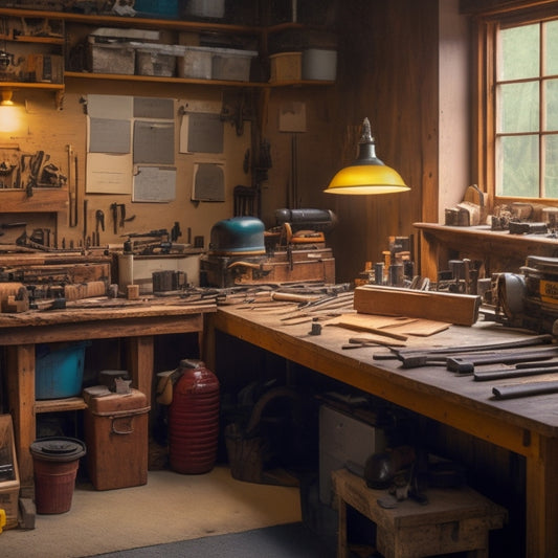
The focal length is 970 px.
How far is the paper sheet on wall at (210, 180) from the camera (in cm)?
639.8
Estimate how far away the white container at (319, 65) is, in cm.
624.6
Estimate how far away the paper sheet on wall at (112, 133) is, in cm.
612.1
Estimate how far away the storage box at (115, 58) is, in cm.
591.0
